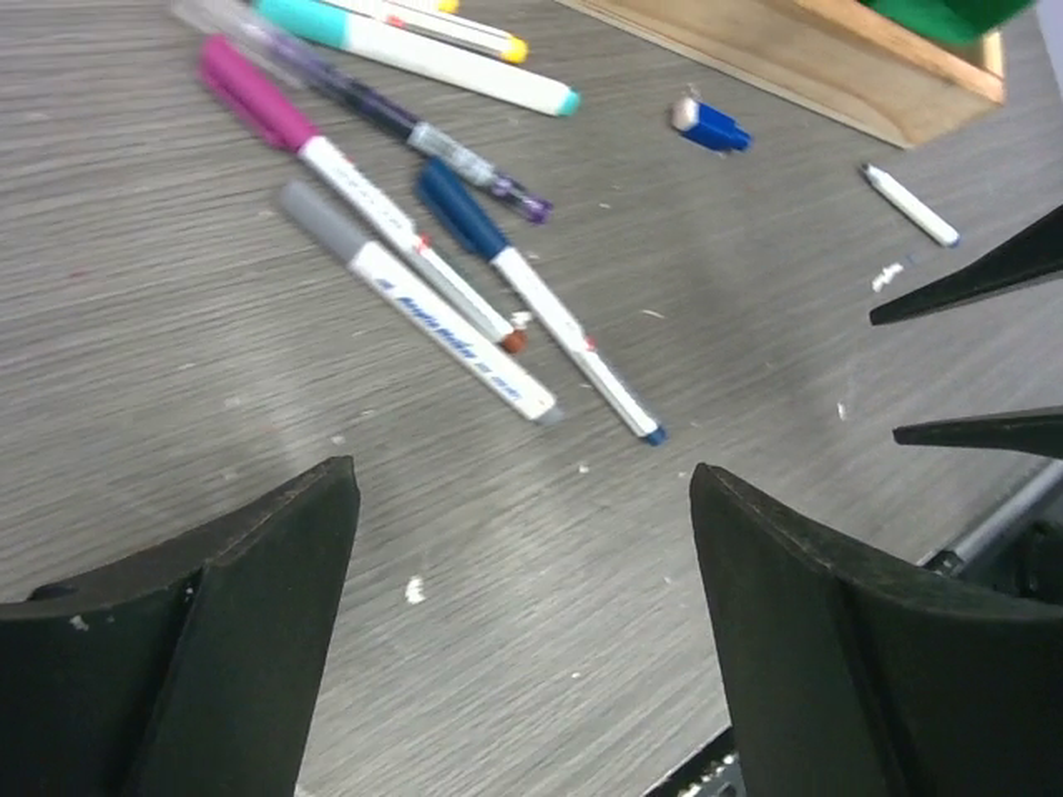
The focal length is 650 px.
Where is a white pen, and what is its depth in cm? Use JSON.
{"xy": [884, 183], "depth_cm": 36.3}
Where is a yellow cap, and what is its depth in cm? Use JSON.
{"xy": [515, 53], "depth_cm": 25.6}
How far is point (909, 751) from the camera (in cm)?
6.8
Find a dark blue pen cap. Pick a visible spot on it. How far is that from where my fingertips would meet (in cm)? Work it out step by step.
Where the fingertips would meet: pixel (522, 475), depth ~ 14.9 cm
Dark blue pen cap: pixel (437, 190), depth ~ 23.4 cm
Ahead = object depth - fingertip depth = 23.4 - 14.9 = 8.5 cm
Right of the fingertips ~ -3.2 cm
Down from the fingertips ~ -9.3 cm
Straight-line distance = sqrt(ahead**2 + right**2 + down**2) = sqrt(8.5**2 + (-3.2)**2 + (-9.3)**2) = 13.0 cm
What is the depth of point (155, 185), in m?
0.199
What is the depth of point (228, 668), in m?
0.086
